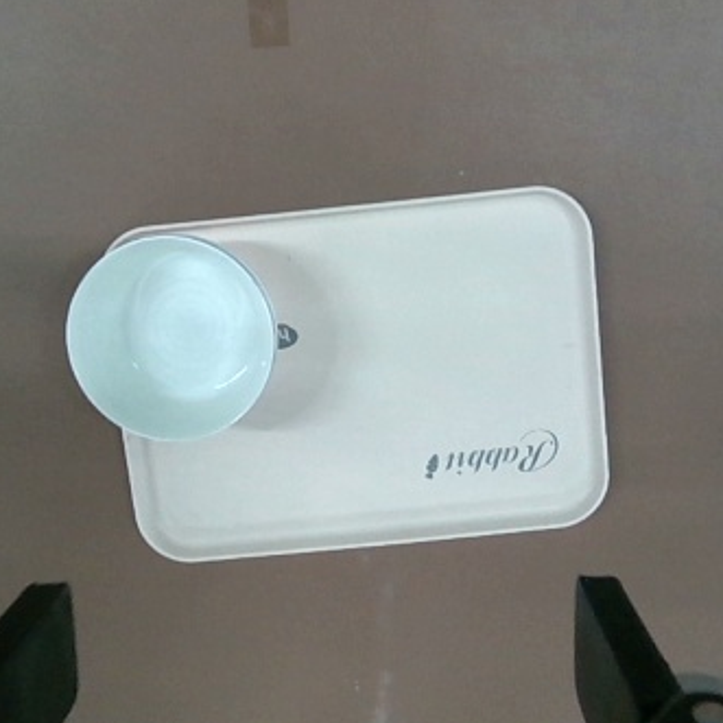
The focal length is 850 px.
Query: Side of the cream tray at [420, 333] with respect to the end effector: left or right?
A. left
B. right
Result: B.
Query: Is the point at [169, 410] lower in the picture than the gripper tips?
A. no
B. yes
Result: A.
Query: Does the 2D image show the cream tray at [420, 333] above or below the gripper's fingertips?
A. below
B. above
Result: B.
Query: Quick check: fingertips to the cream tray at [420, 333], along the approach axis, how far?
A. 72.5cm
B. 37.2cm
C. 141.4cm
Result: B.
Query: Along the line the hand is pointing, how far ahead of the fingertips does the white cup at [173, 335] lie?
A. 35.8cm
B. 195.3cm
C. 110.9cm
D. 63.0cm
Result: A.
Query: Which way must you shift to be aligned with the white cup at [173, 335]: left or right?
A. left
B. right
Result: A.
